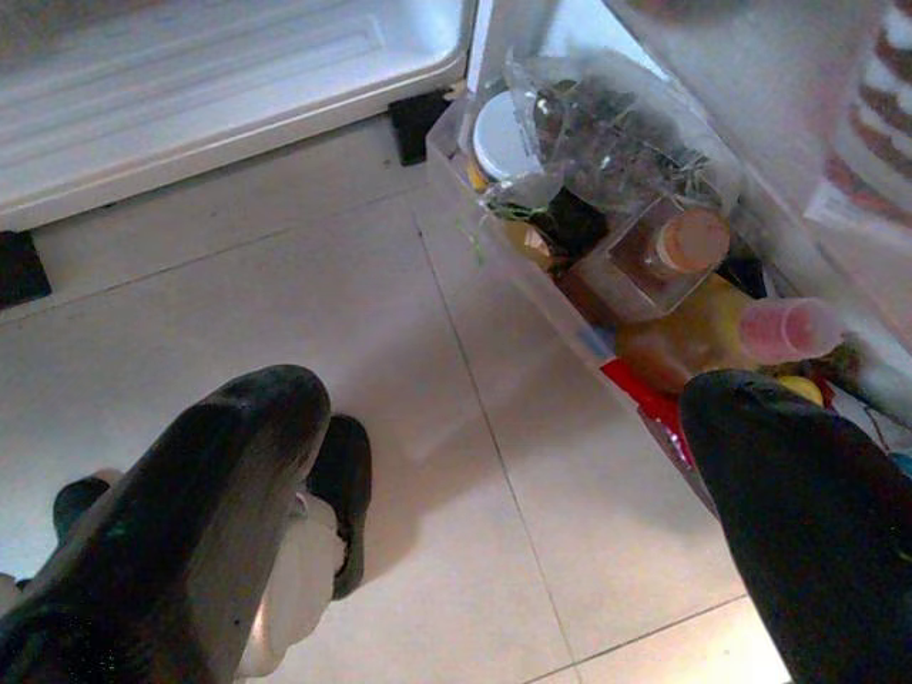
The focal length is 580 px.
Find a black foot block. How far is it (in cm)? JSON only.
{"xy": [23, 278], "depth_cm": 62.2}
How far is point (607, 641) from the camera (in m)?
0.643
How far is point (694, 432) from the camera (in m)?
0.099
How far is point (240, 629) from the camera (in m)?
0.074
